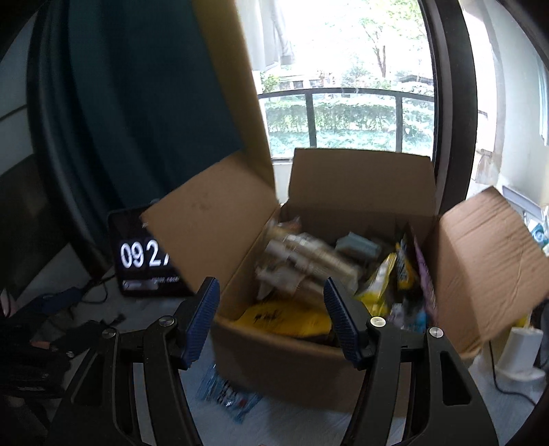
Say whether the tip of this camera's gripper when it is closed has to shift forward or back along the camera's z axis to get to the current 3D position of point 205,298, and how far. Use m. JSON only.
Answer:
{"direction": "back", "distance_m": 0.038}

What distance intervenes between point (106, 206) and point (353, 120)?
171.3 centimetres

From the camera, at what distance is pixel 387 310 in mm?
180

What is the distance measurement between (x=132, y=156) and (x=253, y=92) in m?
0.27

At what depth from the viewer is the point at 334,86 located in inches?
51.68

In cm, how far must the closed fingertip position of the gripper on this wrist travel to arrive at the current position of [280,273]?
8.4

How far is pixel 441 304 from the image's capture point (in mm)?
198

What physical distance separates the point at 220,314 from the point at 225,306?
0.01 meters

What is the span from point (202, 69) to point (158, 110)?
4.42 inches

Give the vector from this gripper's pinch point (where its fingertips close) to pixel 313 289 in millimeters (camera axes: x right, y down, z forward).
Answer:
(39, 26, 68)

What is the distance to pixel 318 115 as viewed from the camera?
1530mm

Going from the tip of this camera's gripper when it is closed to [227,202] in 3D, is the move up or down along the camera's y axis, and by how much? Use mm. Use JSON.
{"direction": "up", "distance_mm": 63}

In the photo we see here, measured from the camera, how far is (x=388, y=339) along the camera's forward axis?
0.06m

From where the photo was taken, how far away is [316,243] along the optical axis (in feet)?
0.74

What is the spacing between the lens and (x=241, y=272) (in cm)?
23.4

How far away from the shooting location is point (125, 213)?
1.068 feet

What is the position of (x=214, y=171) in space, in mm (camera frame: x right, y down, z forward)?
(-72, -67, 251)

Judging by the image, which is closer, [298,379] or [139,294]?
[298,379]

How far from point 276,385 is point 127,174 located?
44.4cm

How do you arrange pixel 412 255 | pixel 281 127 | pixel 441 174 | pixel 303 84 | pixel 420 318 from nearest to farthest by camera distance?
pixel 420 318 → pixel 412 255 → pixel 441 174 → pixel 303 84 → pixel 281 127

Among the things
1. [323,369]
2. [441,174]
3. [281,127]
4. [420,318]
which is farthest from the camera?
[281,127]

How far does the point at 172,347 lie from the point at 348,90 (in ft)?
5.79

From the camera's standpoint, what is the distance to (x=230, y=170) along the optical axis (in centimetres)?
27.5

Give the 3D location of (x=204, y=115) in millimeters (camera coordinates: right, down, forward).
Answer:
(-109, -177, 297)

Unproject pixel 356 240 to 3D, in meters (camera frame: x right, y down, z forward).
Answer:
(0.112, 0.021, 0.262)

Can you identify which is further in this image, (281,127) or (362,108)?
(281,127)

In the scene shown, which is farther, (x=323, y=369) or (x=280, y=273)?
(x=280, y=273)
